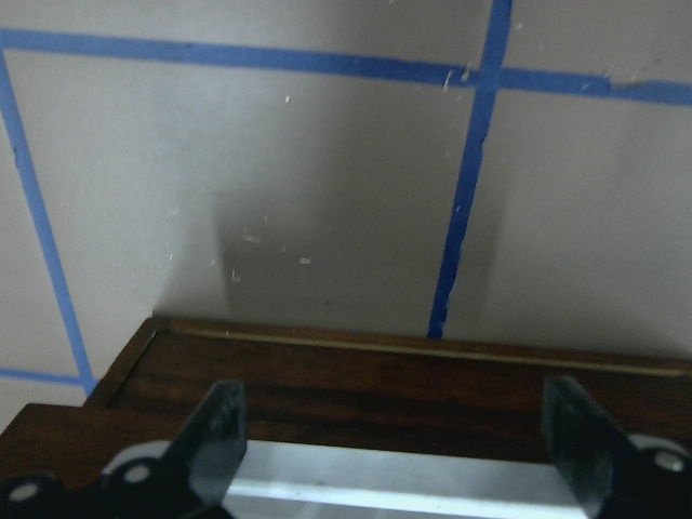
Could you tell me how far apart the point at (x=133, y=330) and the point at (x=72, y=410) really are? [meters] Round it. Tell me briefly.
They're about 0.13 metres apart.
distance from the point at (x=610, y=222) to the point at (x=230, y=311)? [meters] Round it. Tell me briefly.
Close to 0.23 metres.
What is the direct line distance between the point at (x=494, y=216) and the point at (x=4, y=39)? [meters] Round it. Tell me briefly.
Roughly 0.26 metres in a straight line.
which of the point at (x=467, y=503) and the point at (x=133, y=330) does the camera see from farther away
Tell me briefly.
Probably the point at (x=133, y=330).
Checking: how far is the point at (x=4, y=39) from my camera right now? [meters] Round it. Tell me briefly.
About 0.24 metres.
For my depth test, please say which of the point at (x=494, y=216) and the point at (x=72, y=410) is the farther object. Tell me briefly.
I'd go with the point at (x=494, y=216).
Judge whether the point at (x=610, y=222) lies more than 0.54 metres away from the camera. Answer yes or no.
No.
